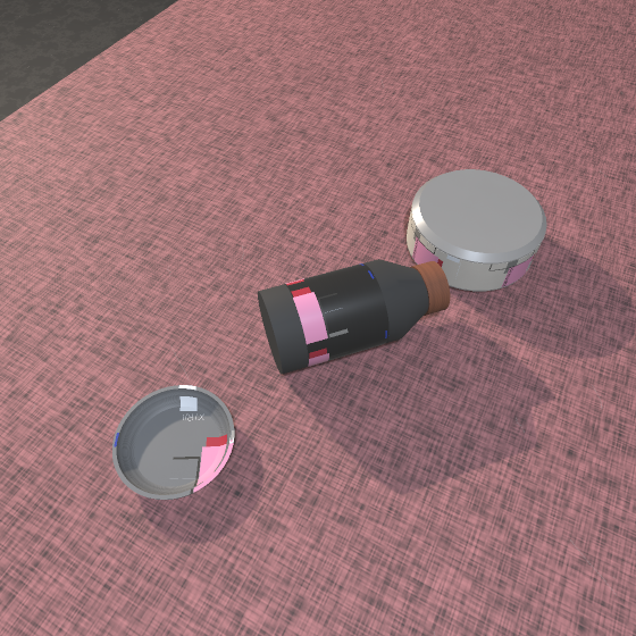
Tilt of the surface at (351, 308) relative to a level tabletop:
32 deg
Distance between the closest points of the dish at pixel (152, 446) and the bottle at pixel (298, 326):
3.4 cm
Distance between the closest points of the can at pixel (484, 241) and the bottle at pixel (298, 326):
1.2 cm
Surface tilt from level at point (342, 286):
0 deg
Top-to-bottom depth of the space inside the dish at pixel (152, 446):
0.8 cm
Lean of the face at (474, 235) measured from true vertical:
90 deg
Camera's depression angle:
54 deg
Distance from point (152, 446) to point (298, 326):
10.0 cm
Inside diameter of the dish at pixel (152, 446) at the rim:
5.8 cm
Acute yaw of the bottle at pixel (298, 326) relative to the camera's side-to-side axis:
19 deg
